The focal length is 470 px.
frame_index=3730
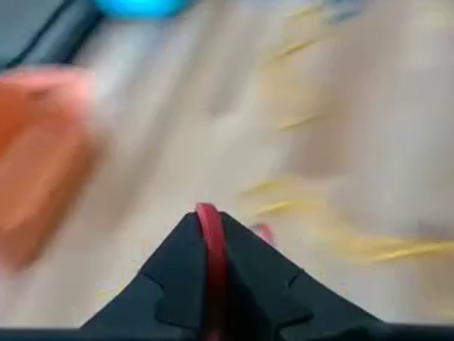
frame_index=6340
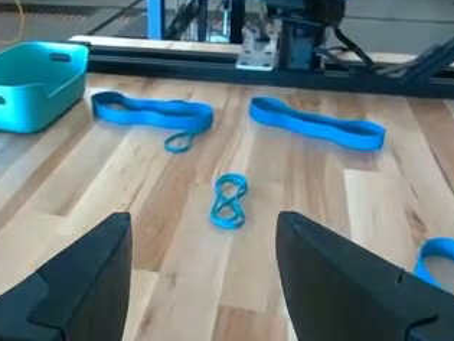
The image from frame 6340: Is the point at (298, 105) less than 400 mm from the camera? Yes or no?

No

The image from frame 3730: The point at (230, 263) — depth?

The photo places the point at (230, 263) at a depth of 82 mm.

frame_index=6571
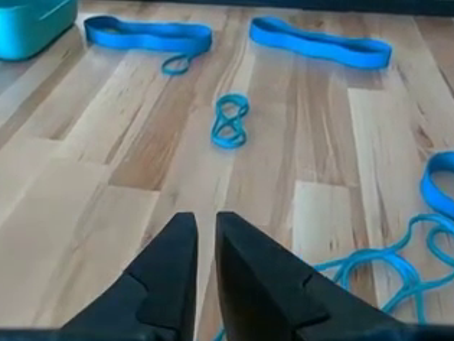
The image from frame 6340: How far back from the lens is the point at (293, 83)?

Looking through the camera, the point at (293, 83) is about 627 mm away.

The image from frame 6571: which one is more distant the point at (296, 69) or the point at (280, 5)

Given the point at (296, 69) and the point at (280, 5), the farther one from the lens is the point at (280, 5).

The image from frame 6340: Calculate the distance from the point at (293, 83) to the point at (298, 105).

The estimated distance from the point at (298, 105) to the point at (293, 83) is 60 mm.

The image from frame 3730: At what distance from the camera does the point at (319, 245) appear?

The distance from the camera to the point at (319, 245) comes out to 289 mm.

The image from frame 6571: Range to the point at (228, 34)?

Relative to the camera, the point at (228, 34) sits at a depth of 530 mm.

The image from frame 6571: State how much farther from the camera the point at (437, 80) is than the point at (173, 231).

Seen from the camera, the point at (437, 80) lies further off than the point at (173, 231) by about 362 mm.

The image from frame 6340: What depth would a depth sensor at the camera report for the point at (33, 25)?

From the lens, the point at (33, 25) is about 3848 mm away.

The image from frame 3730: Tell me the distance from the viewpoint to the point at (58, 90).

From where the picture was taken, the point at (58, 90) is about 359 mm away.

